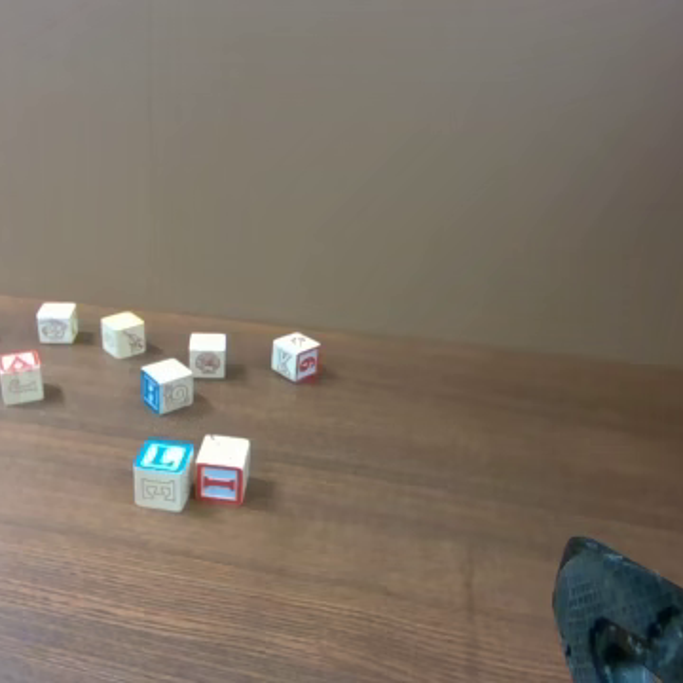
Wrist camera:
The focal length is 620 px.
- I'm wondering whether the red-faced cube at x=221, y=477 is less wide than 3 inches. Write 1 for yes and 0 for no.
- 1
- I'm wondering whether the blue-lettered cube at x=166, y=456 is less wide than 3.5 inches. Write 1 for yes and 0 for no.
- 1
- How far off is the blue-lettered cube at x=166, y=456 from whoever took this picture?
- The depth of the blue-lettered cube at x=166, y=456 is 15 inches.
